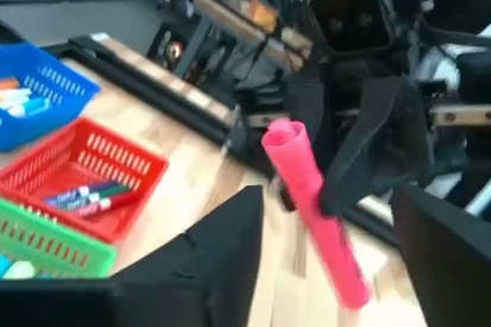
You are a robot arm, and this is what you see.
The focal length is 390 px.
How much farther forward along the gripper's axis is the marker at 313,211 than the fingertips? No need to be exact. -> 5 centimeters
